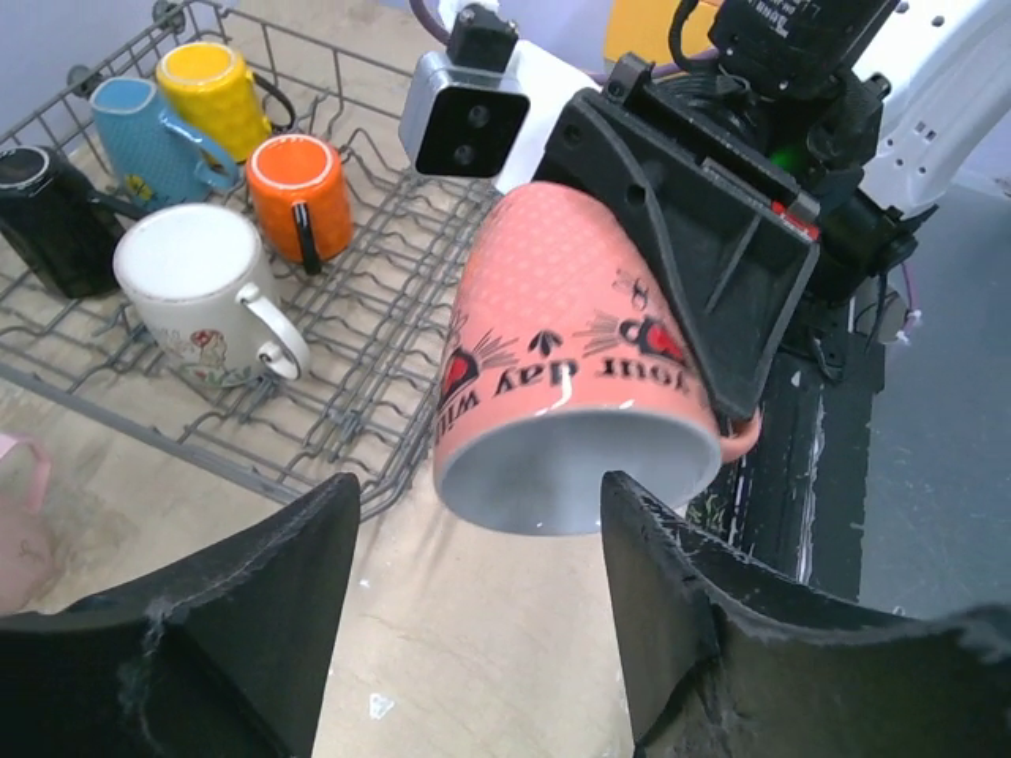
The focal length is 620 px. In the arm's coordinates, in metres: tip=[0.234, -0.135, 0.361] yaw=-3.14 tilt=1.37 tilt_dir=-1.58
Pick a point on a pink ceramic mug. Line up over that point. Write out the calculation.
Pink ceramic mug: at (571, 378)
Spot straight below the gripper: (479, 487)
Gap right in the image ≈ 0.017 m
Gap up in the image ≈ 0.011 m
Image right, in the arm's axes = (cos(yaw), sin(yaw)) = (cos(-3.14), sin(-3.14)) = (-1.000, -0.002)
Image up, in the arm's axes = (-sin(yaw), cos(yaw)) = (0.002, -1.000)
Move = gap right * image right + gap up * image up = 0.017 * (-1.000, -0.002) + 0.011 * (0.002, -1.000) = (-0.017, -0.011) m
Goal = tip + move = (0.234, -0.135) + (-0.017, -0.011) = (0.217, -0.146) m
Length of the move = sqrt((-0.017)^2 + (-0.011)^2) = 0.02025 m
Lined up already (within 0.02 m)? 0.02025 >= 0.02, so no
